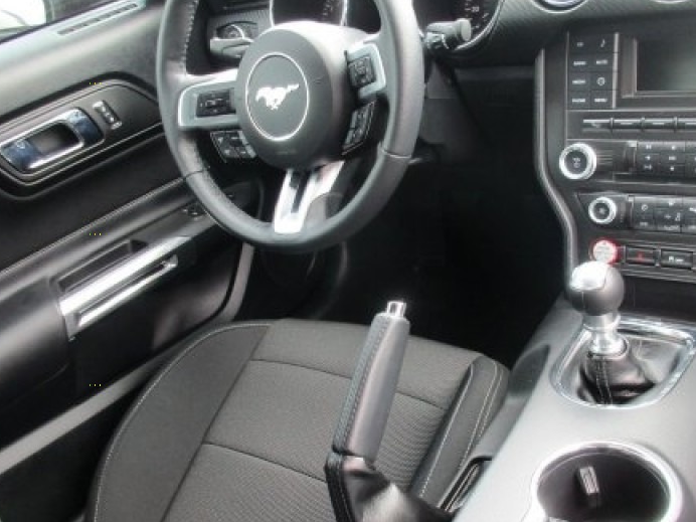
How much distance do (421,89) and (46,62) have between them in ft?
2.39

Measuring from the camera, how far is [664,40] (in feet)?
3.88

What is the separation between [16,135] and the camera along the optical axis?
4.63ft

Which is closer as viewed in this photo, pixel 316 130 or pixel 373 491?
pixel 373 491

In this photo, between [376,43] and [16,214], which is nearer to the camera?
[376,43]

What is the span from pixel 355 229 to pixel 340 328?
0.34 meters

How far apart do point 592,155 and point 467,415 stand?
431 millimetres

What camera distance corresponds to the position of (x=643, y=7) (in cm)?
116

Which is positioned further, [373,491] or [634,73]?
[634,73]

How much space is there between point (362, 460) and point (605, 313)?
1.24ft

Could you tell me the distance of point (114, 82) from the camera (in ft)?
5.15

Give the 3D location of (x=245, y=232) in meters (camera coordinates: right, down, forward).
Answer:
(-0.15, -0.04, 1.26)

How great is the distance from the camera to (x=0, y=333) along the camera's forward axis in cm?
136

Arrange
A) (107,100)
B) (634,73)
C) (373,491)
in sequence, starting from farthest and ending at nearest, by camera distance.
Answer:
(107,100) → (634,73) → (373,491)

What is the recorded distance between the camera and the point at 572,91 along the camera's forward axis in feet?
4.16

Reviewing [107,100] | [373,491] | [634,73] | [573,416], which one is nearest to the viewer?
[373,491]

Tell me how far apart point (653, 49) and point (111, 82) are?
94 cm

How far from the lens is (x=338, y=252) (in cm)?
190

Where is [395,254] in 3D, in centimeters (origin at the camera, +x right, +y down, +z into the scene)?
(11, -1, 200)

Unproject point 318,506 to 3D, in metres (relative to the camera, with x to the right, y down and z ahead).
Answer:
(-0.04, 0.34, 1.17)

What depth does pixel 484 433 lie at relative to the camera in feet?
3.77

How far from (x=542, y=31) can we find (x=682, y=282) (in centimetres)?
43

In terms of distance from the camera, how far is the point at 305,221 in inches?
48.2
